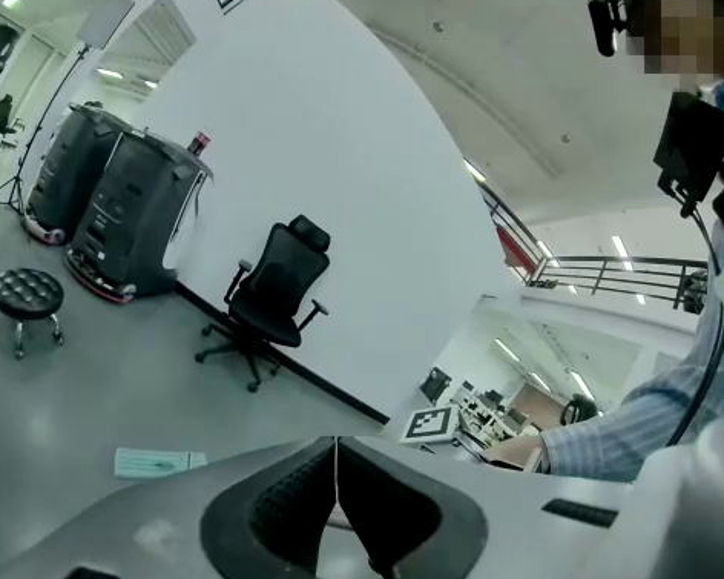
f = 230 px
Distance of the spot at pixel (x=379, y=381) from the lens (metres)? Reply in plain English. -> About 2.1 meters from the camera.
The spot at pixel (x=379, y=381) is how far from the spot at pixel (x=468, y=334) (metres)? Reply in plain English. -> About 4.0 meters apart.
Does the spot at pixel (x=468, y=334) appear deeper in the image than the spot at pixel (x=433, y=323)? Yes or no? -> Yes
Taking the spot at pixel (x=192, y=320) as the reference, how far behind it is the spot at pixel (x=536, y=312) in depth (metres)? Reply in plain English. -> About 1.9 meters further away.
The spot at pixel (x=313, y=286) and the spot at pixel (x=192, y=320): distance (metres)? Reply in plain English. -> Straight line: 1.0 meters.
